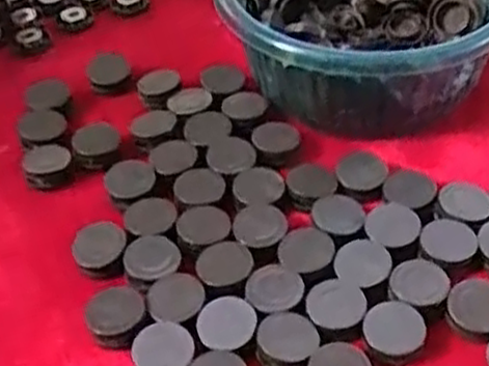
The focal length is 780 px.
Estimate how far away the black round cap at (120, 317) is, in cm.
42.9
